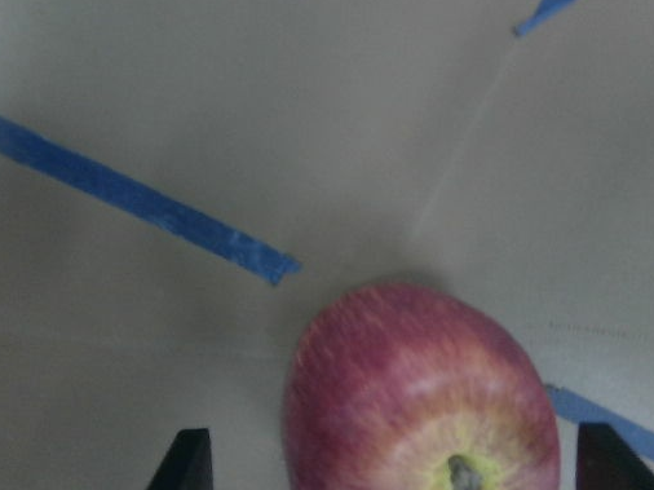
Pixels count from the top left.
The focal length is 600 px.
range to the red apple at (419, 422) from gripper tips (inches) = 1.0
